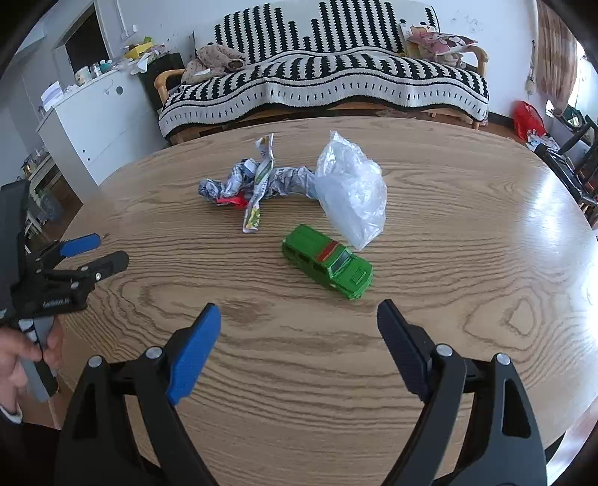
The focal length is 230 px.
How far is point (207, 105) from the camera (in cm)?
85.6
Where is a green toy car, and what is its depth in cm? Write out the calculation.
Pixel: (329, 261)
Edges: (285, 237), (368, 286)
Size in the image = √((368 - 285)² + (286 - 237)²) = 96 px
Physical size ≈ 7.7 cm
Distance = focal length × physical size / size in the image = 230 × 7.7 / 96 = 18.4 cm
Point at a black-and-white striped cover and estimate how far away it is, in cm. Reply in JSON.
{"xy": [325, 82], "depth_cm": 75.7}
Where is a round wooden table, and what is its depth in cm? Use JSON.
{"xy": [467, 232], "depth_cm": 19.1}
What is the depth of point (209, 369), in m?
0.155
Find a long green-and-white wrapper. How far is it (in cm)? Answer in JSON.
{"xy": [259, 183], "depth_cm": 23.5}
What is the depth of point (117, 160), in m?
1.037
